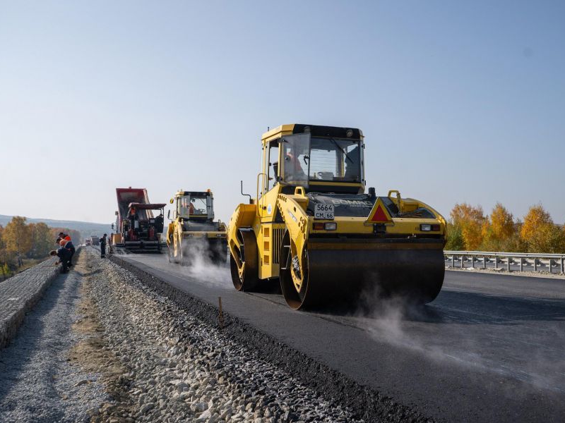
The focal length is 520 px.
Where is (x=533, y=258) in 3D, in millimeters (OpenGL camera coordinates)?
(9154, -1712, -19159)

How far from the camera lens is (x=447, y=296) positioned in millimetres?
10549

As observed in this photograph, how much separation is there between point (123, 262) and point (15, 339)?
52.4 feet

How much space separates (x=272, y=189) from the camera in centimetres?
1024

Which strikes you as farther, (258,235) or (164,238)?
(164,238)

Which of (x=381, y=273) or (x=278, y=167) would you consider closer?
(x=381, y=273)

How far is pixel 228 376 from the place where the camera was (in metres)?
5.31

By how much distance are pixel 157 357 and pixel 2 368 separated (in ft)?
6.35

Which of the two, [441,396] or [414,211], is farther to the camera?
[414,211]

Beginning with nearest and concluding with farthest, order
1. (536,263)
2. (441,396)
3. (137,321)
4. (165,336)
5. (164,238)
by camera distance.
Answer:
(441,396) → (165,336) → (137,321) → (536,263) → (164,238)

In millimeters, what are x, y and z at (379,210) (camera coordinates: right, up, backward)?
(1498, 17, -8094)

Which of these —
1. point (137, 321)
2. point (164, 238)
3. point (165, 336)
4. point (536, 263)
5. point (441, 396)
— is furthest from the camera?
point (164, 238)

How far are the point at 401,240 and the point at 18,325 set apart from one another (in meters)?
6.82

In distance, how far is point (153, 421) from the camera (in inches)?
190

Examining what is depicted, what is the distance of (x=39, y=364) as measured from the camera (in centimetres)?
698

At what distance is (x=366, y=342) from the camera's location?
624cm

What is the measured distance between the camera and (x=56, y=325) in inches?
390

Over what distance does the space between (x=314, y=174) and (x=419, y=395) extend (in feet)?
20.7

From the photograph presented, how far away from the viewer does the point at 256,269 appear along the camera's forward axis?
1147 centimetres

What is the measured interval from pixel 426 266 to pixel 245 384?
415cm

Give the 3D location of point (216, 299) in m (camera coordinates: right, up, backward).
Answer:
(-1.37, -1.83, -10.89)

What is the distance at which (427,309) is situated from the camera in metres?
8.67

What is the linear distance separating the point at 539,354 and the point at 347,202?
4.13 metres
